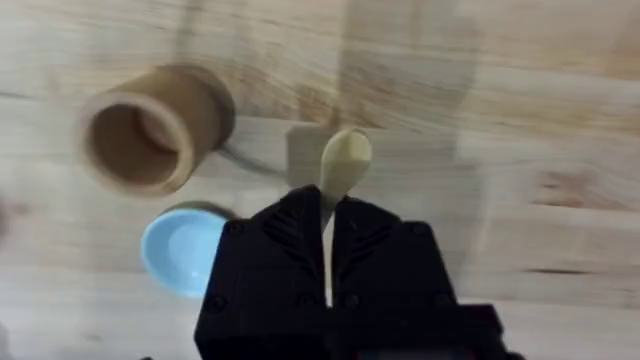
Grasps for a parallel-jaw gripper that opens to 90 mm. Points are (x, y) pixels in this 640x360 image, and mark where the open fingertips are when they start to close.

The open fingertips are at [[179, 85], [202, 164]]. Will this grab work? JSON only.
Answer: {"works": false, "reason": "too_narrow"}

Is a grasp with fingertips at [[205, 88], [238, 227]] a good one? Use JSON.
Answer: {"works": false, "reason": "slips"}

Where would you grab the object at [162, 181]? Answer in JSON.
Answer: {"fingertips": [[100, 70], [211, 178]]}

